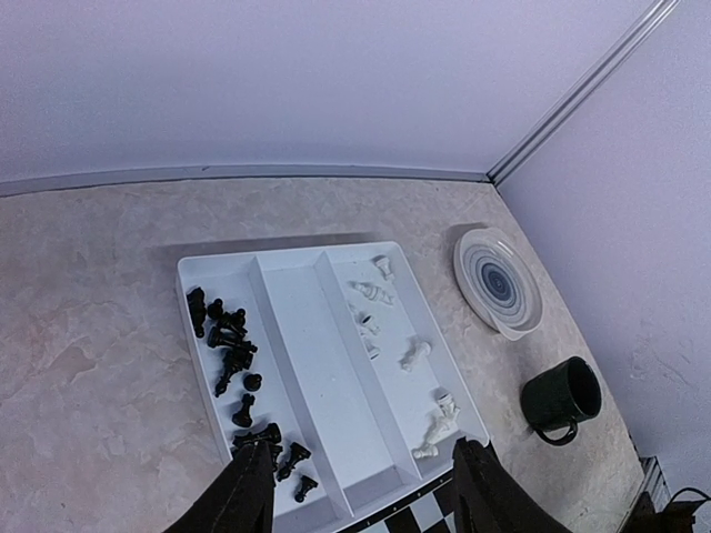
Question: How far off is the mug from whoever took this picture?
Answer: about 0.429 metres

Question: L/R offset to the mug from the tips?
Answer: 0.260 metres to the right

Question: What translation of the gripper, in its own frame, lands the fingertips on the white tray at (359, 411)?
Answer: 0.002 metres to the right, 0.206 metres down, 0.210 metres forward

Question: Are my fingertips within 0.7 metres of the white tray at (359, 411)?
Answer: yes

